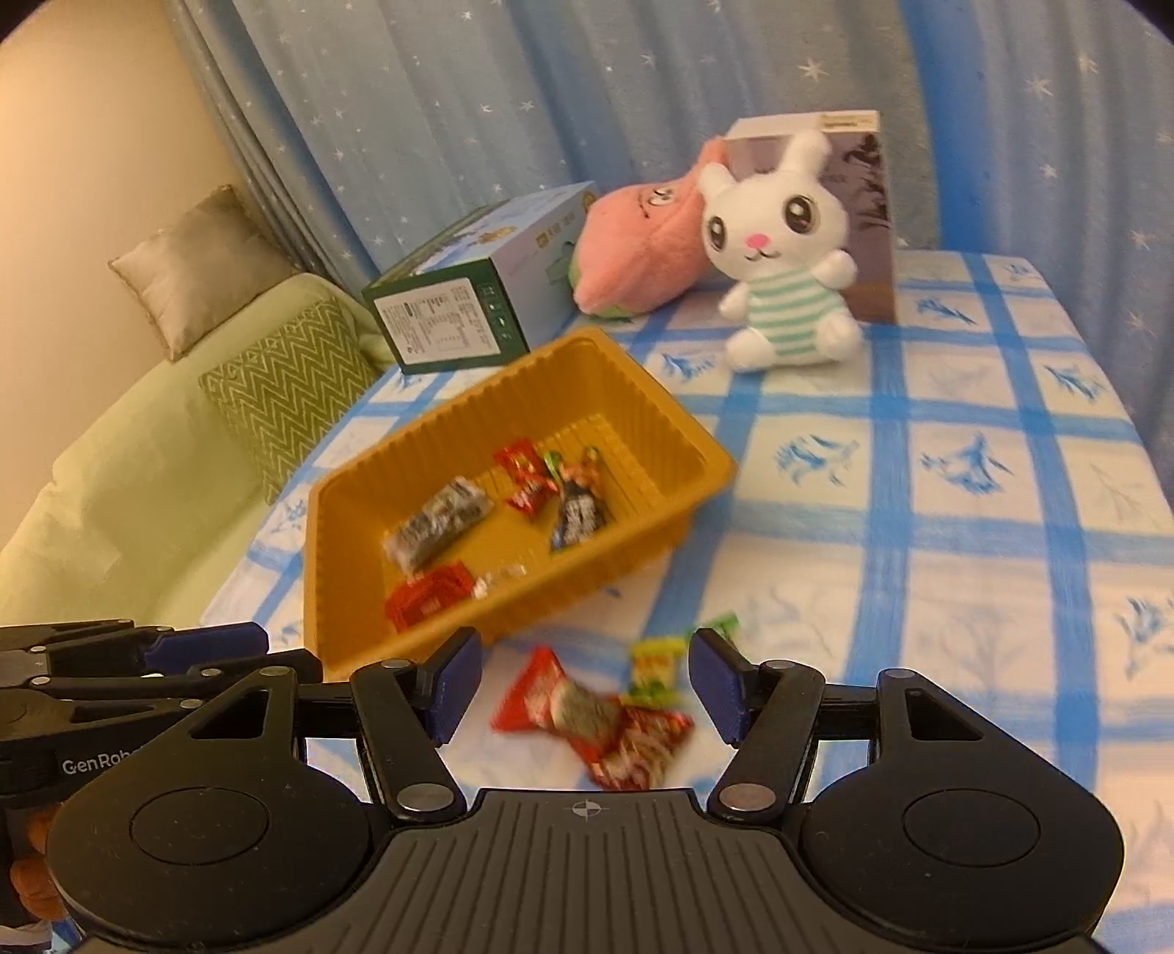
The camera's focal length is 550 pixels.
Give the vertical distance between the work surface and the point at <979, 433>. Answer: Roughly 0 centimetres.
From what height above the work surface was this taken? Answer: Roughly 27 centimetres.
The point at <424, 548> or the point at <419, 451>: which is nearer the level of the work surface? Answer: The point at <424, 548>.
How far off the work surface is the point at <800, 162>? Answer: Roughly 16 centimetres.
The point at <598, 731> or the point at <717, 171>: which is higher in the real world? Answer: The point at <717, 171>.
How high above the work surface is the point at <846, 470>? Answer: Roughly 0 centimetres.
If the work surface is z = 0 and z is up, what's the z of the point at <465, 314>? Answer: Roughly 7 centimetres.
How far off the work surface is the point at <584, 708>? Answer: Roughly 3 centimetres.
